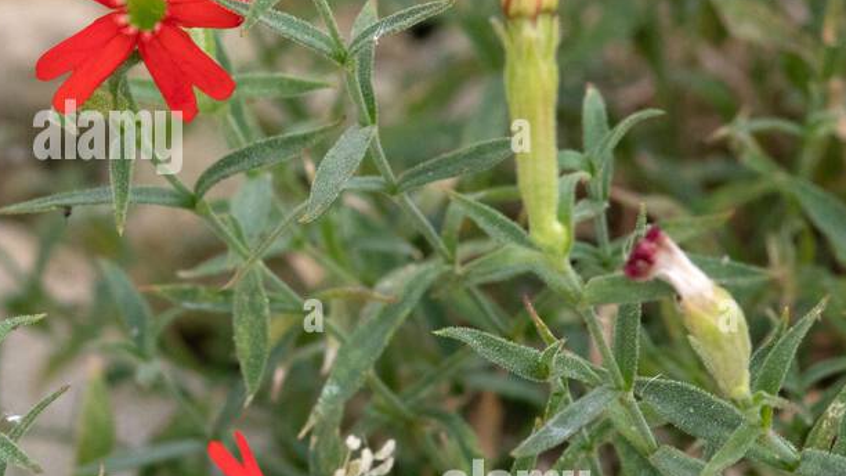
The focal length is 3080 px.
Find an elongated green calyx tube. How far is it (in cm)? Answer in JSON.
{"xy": [532, 86], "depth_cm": 26.0}
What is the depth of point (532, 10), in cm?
25.7
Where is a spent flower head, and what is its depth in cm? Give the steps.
Position in the image: (700, 309)
Edges: (644, 231), (749, 393)
Apparent size = sqrt((749 - 644)**2 + (393 - 231)**2) = 193 px
Actual size ~ 1.6 cm
Depth = focal length * actual size / apparent size = 3080 * 1.6 / 193 = 25.5 cm
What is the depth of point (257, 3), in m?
0.256
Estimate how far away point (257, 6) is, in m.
0.256
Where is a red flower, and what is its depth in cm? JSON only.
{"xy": [144, 3], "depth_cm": 26.5}
